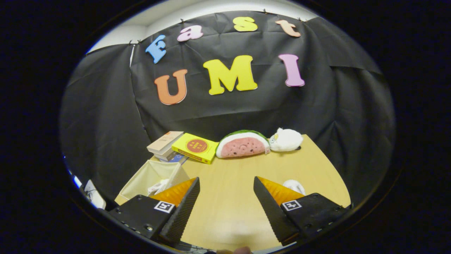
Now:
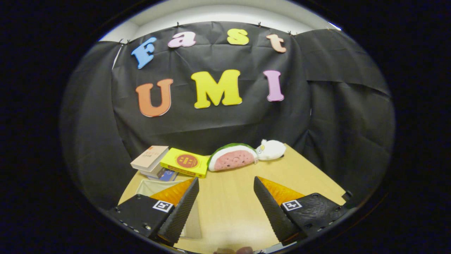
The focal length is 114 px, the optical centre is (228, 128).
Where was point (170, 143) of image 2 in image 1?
[187, 128]
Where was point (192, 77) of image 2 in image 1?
[204, 65]
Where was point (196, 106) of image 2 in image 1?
[210, 92]
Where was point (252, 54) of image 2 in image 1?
[264, 39]
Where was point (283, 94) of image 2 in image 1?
[304, 79]
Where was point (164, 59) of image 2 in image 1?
[176, 52]
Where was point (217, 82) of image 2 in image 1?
[229, 68]
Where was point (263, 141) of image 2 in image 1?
[279, 129]
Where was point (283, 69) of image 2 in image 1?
[300, 53]
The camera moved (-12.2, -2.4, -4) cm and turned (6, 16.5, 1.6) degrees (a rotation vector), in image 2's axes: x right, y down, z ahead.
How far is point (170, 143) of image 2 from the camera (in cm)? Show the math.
Same point in image 1: (187, 128)
Lens distortion: too large to triangulate
Depth by eye ≈ 79.5 cm
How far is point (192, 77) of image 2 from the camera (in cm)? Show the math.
Same point in image 1: (204, 65)
Lens distortion: too large to triangulate
Depth by eye ≈ 69.3 cm
